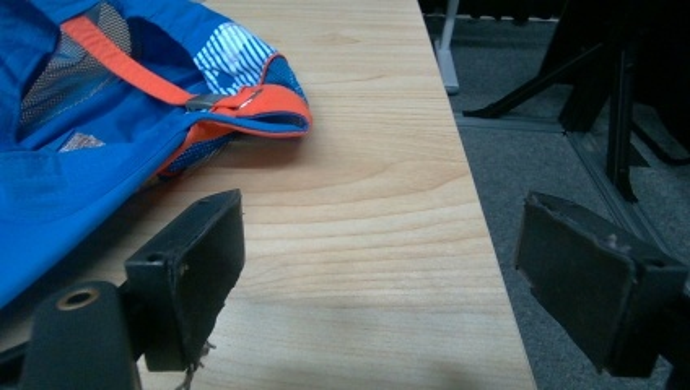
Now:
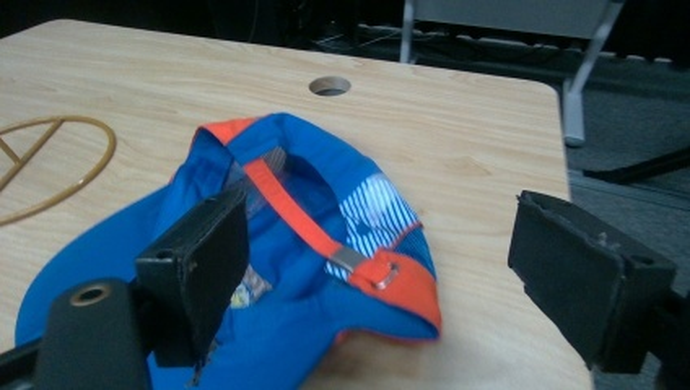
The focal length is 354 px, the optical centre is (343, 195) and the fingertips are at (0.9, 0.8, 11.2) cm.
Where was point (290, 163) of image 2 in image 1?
[138, 46]
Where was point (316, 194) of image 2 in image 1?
[175, 70]
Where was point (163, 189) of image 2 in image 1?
out of view
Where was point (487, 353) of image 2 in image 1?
[367, 158]
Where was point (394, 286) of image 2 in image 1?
[258, 101]
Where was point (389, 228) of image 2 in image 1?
[251, 67]
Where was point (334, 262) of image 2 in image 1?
[192, 106]
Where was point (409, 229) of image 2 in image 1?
[270, 59]
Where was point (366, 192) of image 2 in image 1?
[220, 37]
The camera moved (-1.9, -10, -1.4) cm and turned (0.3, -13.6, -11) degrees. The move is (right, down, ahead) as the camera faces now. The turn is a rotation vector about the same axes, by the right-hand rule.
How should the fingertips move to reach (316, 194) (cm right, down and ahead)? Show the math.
In image 1: (175, 70)
Lens distortion: small
With the camera's turn undone = (175, 70) rotated by (-0.3, 13.6, 11) degrees = (293, 61)
Disparity in y = 61 - 194 = -133 px
Pixels from centre = 61 - 195 = -134 px
Depth = (focal length · move down - pixels from centre · move ahead) / disparity = (354 · (-10) - (-134) · (-1.4)) / (-133) = (-3540 - 187.6) / (-133) = -3727.6 / (-133) = 28.0 cm
Right of the camera = (x - centre x) · depth / focal length = (316 - 343) · 28.0 / 354 = -2.1 cm
Down from the camera = (y - centre y) · depth / focal length = (194 - 195) · 28.0 / 354 = -0.1 cm
From the fingertips = (right, down, depth) - fingertips = (-2.1, -0.1, 28.0) - (0.9, 0.8, 11.2) = (-3.0, -0.9, 16.8) cm
Between the fingers? no
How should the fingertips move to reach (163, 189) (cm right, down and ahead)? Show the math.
In image 1: out of view, so can't triangulate
Depth by eye ≈ 28.3 cm
Right of the camera = (x - centre x) · depth / focal length = (163 - 343) · 28.3 / 354 = -14.4 cm
Down from the camera = (y - centre y) · depth / focal length = (189 - 195) · 28.3 / 354 = -0.5 cm
From the fingertips = (right, down, depth) - fingertips = (-14.4, -0.5, 28.3) - (0.9, 0.8, 11.2) = (-15.3, -1.3, 17.1) cm
Between the fingers? no
